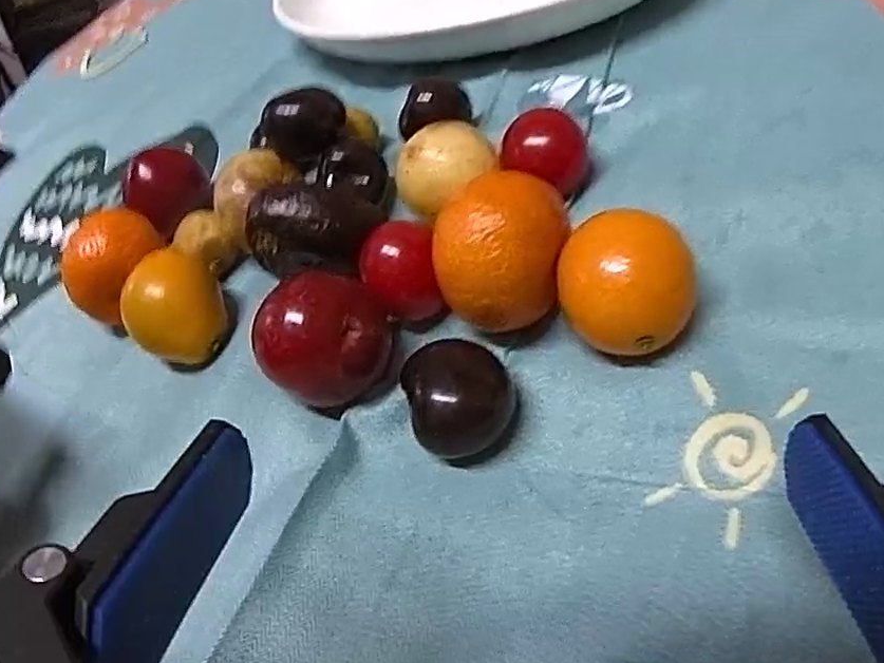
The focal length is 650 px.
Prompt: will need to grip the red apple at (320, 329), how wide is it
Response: 3.9 cm or so.

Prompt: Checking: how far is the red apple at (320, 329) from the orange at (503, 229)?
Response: Around 5.6 cm.

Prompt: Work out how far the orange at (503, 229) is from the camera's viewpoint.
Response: The depth is 16.9 cm.

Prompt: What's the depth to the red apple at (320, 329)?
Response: Approximately 16.8 cm.

